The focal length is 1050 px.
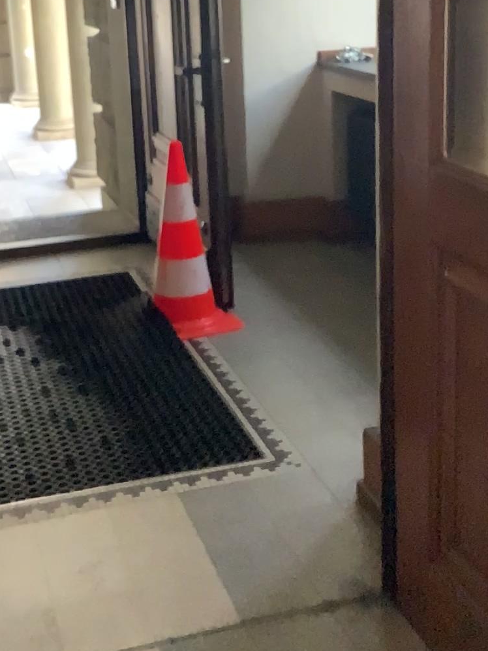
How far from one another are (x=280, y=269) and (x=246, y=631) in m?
2.62

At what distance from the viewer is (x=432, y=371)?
2152mm

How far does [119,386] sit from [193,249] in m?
0.77

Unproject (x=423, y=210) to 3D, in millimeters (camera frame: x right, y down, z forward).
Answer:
(355, -228, 2080)

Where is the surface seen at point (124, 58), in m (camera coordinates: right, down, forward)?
(-0.55, -1.23, 4.73)

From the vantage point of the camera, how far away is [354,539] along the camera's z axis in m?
2.73

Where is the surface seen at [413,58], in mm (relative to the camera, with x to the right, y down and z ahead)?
(342, -536, 2082)

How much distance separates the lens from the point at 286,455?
3.18 meters

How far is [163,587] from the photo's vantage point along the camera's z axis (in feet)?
8.43

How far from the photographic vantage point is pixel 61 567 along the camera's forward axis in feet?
8.70

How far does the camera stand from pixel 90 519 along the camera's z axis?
2868 millimetres

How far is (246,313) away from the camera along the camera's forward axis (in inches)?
170

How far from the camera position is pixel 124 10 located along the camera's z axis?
4648 millimetres

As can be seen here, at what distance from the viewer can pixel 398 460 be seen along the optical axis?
7.72ft
